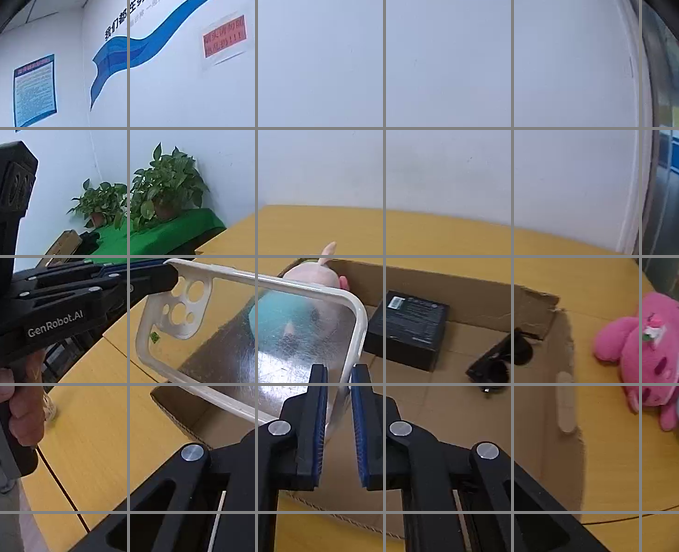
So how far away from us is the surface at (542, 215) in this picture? Approximately 26.9 inches.
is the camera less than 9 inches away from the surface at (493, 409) No.
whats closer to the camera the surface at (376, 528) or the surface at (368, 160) The surface at (376, 528).
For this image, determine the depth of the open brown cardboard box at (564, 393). Approximately 8.4 inches.
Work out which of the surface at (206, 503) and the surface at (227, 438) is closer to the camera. The surface at (206, 503).
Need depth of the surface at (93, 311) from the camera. Approximately 3.9 inches.
